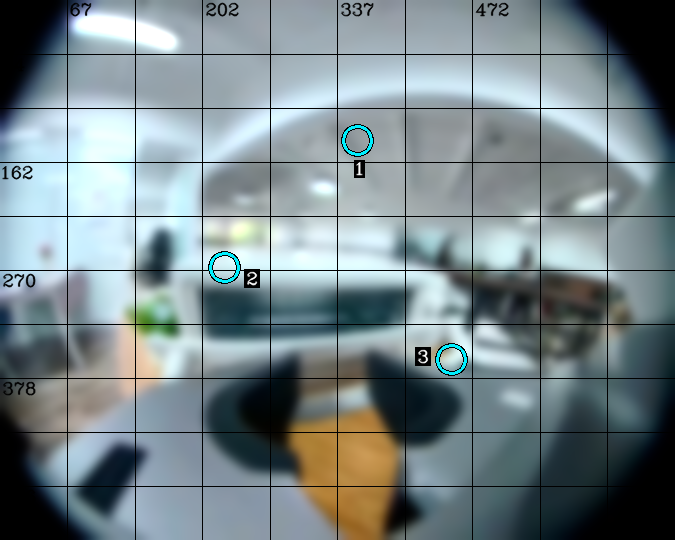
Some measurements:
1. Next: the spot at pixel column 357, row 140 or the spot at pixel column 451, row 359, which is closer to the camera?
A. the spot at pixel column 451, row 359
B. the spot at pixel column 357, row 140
A
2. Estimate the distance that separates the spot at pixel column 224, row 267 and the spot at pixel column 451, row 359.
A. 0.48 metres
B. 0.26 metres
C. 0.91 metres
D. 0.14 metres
B
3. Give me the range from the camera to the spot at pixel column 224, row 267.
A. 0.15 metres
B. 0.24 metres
A
